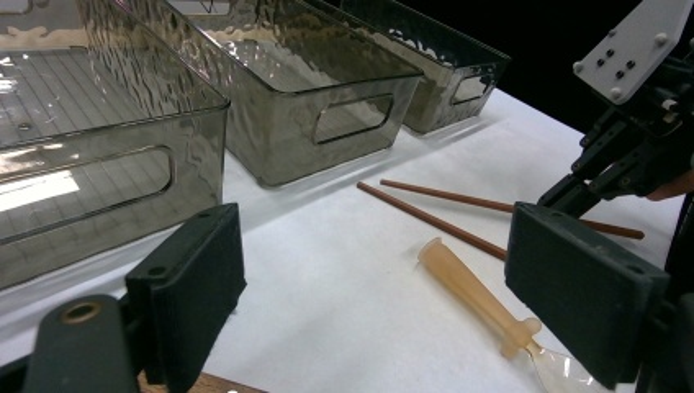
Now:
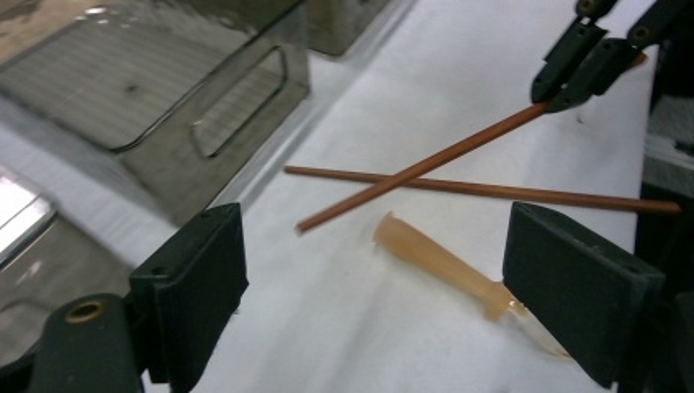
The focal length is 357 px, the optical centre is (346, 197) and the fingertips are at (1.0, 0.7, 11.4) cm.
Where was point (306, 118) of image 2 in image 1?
[383, 161]
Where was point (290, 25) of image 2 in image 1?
[407, 86]
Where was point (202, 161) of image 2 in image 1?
[310, 142]
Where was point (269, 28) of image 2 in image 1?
[394, 78]
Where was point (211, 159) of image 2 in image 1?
[317, 145]
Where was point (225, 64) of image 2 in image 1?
[359, 82]
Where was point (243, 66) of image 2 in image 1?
[367, 92]
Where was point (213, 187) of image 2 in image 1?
[302, 170]
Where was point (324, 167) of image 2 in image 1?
[389, 194]
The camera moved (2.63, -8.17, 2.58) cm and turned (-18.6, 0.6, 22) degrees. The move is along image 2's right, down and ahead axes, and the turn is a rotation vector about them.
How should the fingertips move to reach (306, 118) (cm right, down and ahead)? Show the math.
Same point in image 1: (383, 161)
Lens distortion: small
With the camera's turn undone = (383, 161) rotated by (18.6, -0.6, -22) degrees = (341, 26)
Shift in y = 26 − 118 = -92 px
Pixels from centre = 26 − 197 = -171 px
Depth = (focal length × move down − pixels from centre × move ahead) ÷ shift = (357 × (-8.17) − (-171) × 2.58) ÷ (-92) = (-2916.69 − (-441.18)) ÷ (-92) = -2475.51 ÷ (-92) = 26.9 cm
Right of the camera = (x − centre x) × depth ÷ focal length = (306 − 346) × 26.9 ÷ 357 = -3.0 cm
Down from the camera = (y − centre y) × depth ÷ focal length = (118 − 197) × 26.9 ÷ 357 = -6.0 cm
From the fingertips = (right, down, depth) − fingertips = (-3.0, -6.0, 26.9) − (1.0, 0.7, 11.4) = (-4.0, -6.7, 15.5) cm
Would the fingertips close on that exact spot? no
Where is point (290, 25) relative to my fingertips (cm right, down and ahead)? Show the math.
Same point in image 1: (407, 86)
Lens distortion: small
With the camera's turn undone = (407, 86) rotated by (18.6, -0.6, -22) degrees = (335, -76)
Shift in y = -76 − 25 = -101 px
Pixels from centre = -76 − 197 = -273 px
Depth = (focal length × move down − pixels from centre × move ahead) ÷ shift = (357 × (-8.17) − (-273) × 2.58) ÷ (-101) = (-2916.69 − (-704.34)) ÷ (-101) = -2212.35 ÷ (-101) = 21.9 cm
Right of the camera = (x − centre x) × depth ÷ focal length = (290 − 346) × 21.9 ÷ 357 = -3.4 cm
Down from the camera = (y − centre y) × depth ÷ focal length = (25 − 197) × 21.9 ÷ 357 = -10.6 cm
From the fingertips = (right, down, depth) − fingertips = (-3.4, -10.6, 21.9) − (1.0, 0.7, 11.4) = (-4.4, -11.3, 10.5) cm
Would the fingertips close on that exact spot? no
